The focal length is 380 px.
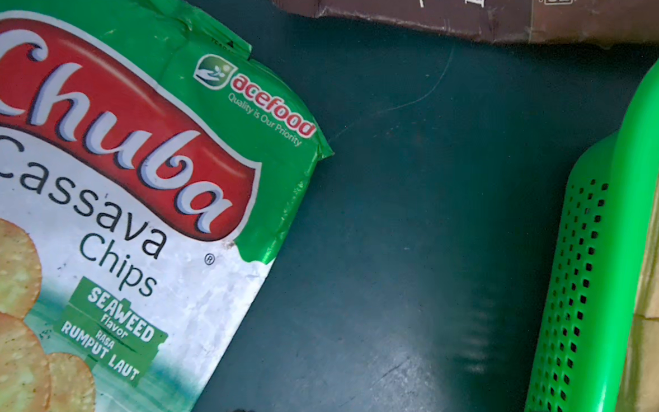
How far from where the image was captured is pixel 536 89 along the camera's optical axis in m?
0.212

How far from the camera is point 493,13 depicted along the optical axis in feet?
0.671

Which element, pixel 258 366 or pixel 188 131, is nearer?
pixel 188 131

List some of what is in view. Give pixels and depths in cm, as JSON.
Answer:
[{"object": "white-green Chuba bag", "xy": [65, 221], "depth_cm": 20.4}, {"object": "green basket", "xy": [577, 268], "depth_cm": 15.8}]

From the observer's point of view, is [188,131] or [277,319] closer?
[188,131]

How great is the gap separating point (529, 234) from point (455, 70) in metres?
0.103

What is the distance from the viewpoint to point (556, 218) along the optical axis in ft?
0.696

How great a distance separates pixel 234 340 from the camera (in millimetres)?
217

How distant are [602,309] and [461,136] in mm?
120

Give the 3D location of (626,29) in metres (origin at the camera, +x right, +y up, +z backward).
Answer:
(0.164, 0.092, -0.187)

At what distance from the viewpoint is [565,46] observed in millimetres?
211

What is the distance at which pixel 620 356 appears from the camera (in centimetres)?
11.8

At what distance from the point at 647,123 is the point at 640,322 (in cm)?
8.6

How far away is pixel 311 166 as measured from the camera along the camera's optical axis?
0.593ft

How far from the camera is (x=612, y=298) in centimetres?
11.9

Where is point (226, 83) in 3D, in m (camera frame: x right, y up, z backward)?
(-0.045, 0.052, -0.186)

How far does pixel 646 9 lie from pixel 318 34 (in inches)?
7.13
